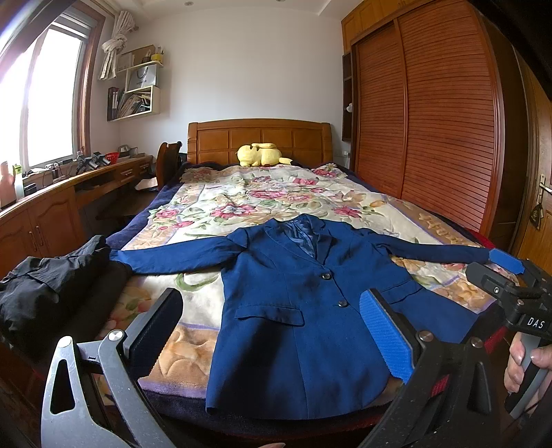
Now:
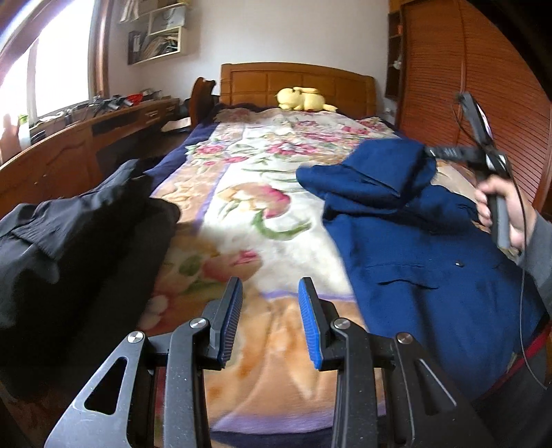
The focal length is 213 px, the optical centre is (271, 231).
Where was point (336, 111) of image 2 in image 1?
[291, 163]
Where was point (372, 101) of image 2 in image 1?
[328, 147]
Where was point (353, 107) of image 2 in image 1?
[310, 156]
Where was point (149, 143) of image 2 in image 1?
[125, 200]
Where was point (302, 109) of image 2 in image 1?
[259, 164]
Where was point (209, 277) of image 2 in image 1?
[140, 312]
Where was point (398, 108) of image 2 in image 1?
[352, 151]
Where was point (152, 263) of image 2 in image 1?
[109, 301]
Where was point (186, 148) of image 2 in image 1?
[149, 212]
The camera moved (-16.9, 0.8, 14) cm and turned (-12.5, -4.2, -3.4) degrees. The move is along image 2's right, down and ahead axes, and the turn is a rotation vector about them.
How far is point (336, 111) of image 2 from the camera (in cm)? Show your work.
Same point in image 1: (291, 163)
Lens distortion: too large to triangulate
Depth ≈ 141.6 cm
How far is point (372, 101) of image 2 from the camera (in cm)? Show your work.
Same point in image 1: (328, 147)
Lens distortion: too large to triangulate
Depth ≈ 154.6 cm
